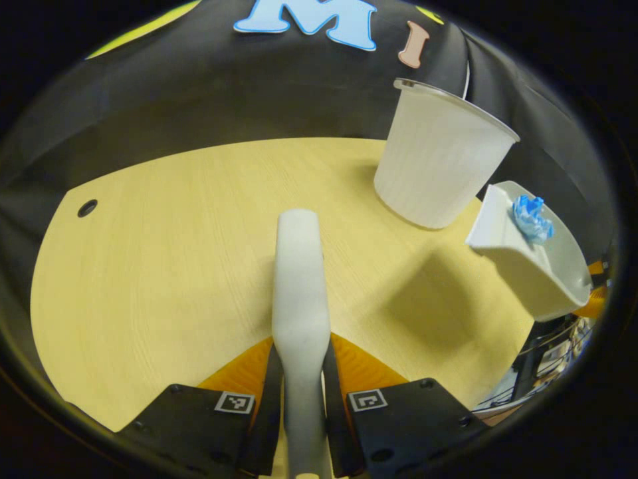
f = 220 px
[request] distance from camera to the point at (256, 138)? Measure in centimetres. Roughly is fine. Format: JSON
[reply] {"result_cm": 37}
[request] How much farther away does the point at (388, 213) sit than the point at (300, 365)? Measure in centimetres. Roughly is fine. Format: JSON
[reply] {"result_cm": 19}
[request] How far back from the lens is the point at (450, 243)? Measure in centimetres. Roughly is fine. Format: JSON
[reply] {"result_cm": 28}
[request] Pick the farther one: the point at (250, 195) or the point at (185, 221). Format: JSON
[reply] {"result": "point at (250, 195)"}
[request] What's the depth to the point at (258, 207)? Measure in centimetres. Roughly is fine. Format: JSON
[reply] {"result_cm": 24}
